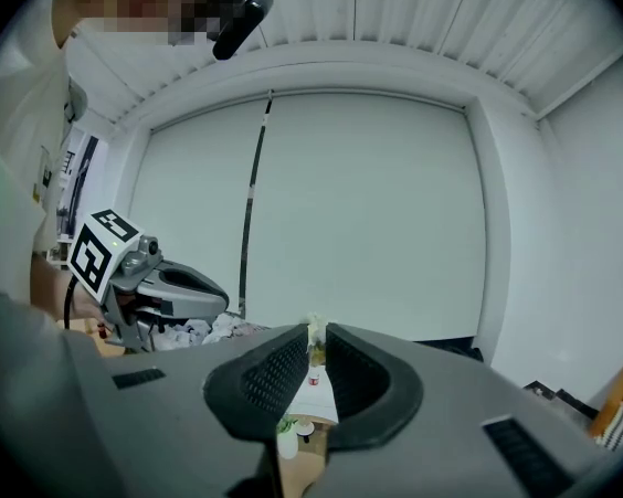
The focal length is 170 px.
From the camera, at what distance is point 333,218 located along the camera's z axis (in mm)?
1046

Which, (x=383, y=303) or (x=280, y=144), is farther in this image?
(x=280, y=144)

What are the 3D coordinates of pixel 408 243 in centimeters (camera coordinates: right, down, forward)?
(61.7, -3.1, 97.2)

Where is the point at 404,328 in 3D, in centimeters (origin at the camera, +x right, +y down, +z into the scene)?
(61.6, 53.8, 96.8)

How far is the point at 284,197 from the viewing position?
3.601ft

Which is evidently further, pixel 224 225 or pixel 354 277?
pixel 224 225

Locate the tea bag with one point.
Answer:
(317,335)

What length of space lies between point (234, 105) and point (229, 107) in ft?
0.20

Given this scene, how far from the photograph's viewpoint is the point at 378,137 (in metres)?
1.00

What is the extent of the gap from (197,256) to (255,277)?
1.827 ft

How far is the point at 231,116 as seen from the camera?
1.19 metres

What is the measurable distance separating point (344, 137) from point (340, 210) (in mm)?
551

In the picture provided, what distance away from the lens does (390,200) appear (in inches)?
38.99

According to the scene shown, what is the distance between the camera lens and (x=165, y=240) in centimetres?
127.5

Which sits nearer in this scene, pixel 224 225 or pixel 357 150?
pixel 357 150

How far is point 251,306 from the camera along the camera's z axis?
1.14 metres

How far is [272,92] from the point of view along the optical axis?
109.1 cm

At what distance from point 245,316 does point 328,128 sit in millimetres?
1511
